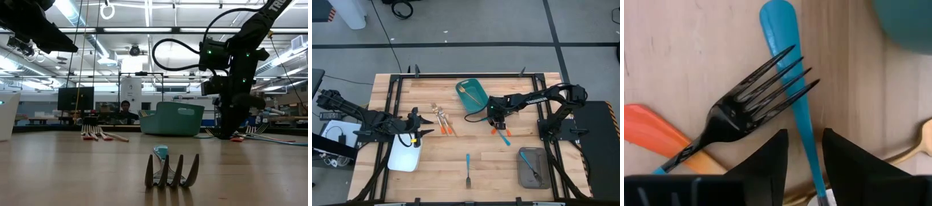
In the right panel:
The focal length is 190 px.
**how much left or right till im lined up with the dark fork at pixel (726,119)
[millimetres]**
Something like 44 mm to the left.

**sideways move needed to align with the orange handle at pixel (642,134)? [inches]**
3.5 in to the left to line up with the orange handle at pixel (642,134).

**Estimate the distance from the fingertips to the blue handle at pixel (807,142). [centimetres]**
0.4 cm away.

